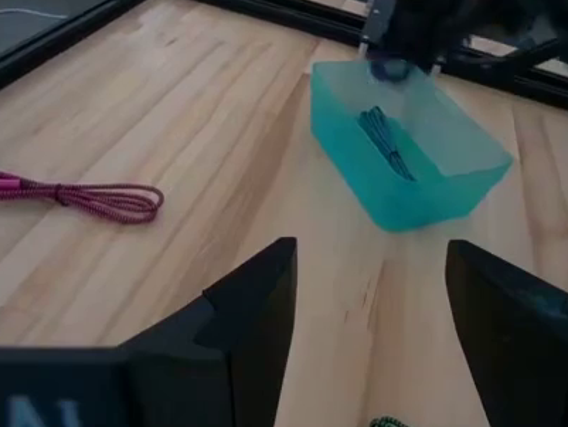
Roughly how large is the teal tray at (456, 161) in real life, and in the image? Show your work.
Real span ≈ 20.5 cm
Edges: (313, 66), (468, 212)
Span in the image = √((468 - 313)² + (212 - 66)²) = 213 px
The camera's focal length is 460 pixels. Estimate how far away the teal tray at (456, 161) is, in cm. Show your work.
Depth = focal length × real span / span in the image = 460 × 20.5 / 213 = 44.3 cm
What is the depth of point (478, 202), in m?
0.430
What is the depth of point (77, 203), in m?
0.349
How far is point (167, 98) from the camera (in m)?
0.478
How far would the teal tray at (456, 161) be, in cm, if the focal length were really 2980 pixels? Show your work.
Depth = focal length × real span / span in the image = 2980 × 20.5 / 213 = 286.8 cm
